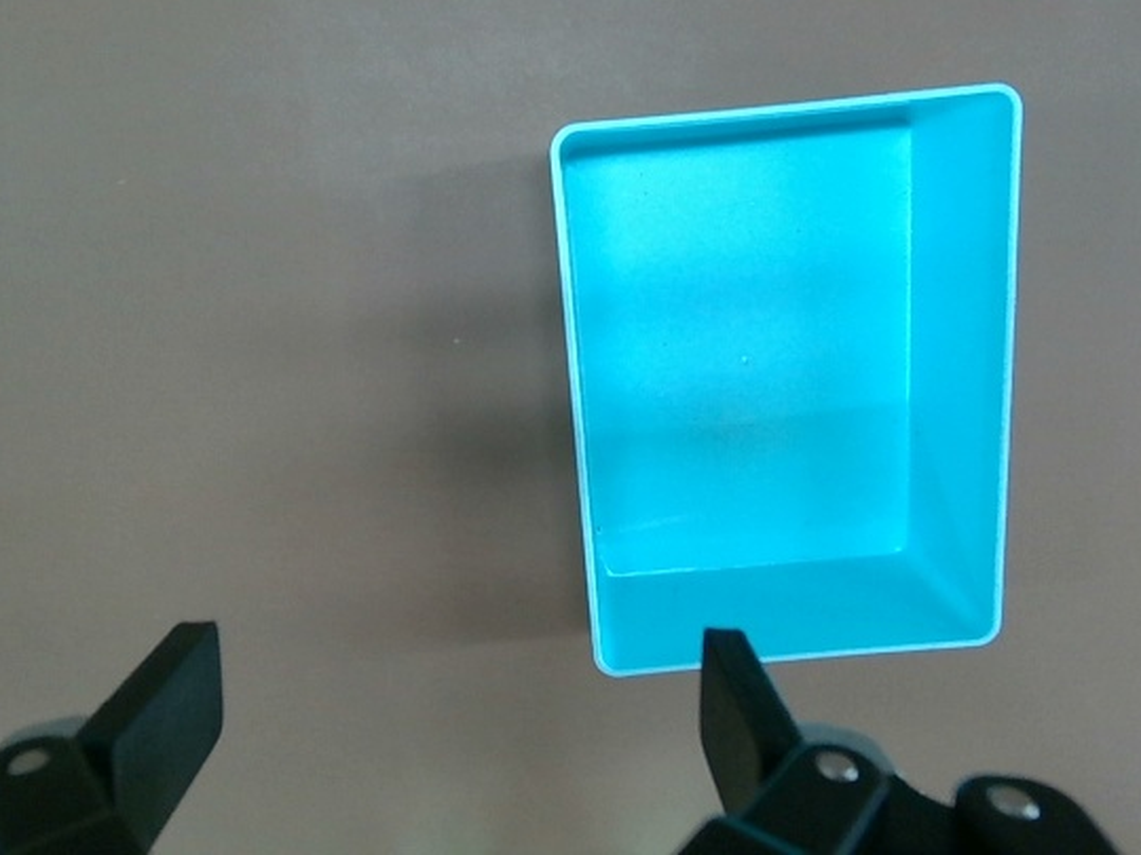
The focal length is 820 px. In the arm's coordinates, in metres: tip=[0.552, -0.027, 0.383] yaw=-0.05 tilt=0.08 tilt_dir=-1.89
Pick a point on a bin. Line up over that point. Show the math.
Bin: pixel (962, 368)
Where the gripper would land: (512, 331)
Offset right in the picture ≈ 0.267 m
Offset up in the picture ≈ -0.016 m
Picture right, in the arm's axes = (cos(yaw), sin(yaw)) = (cos(-0.05), sin(-0.05)) = (0.999, -0.050)
Picture up, in the arm's axes = (-sin(yaw), cos(yaw)) = (0.050, 0.999)
Move = offset right * picture right + offset up * picture up = 0.267 * (0.999, -0.050) + (-0.016) * (0.050, 0.999) = (0.266, -0.029) m
Goal = tip + move = (0.552, -0.027) + (0.266, -0.029) = (0.818, -0.056) m
Length of the move = sqrt(0.266^2 + (-0.029)^2) = 0.268 m
Lined up already (within 0.02 m)? 0.268 >= 0.02, so no
